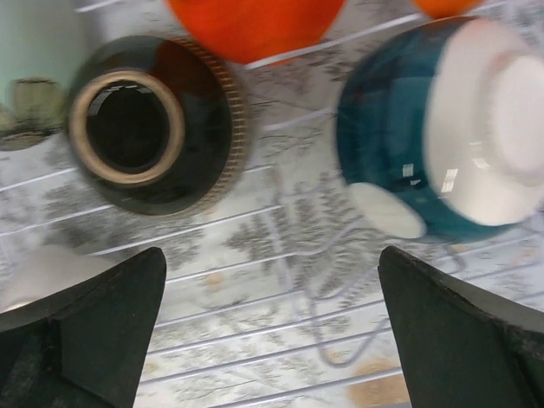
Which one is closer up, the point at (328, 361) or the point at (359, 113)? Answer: the point at (359, 113)
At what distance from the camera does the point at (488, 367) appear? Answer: 2.9 in
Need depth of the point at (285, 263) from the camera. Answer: 11.0 in
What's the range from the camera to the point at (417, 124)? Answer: 5.8 in
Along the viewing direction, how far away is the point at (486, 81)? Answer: 5.7 in
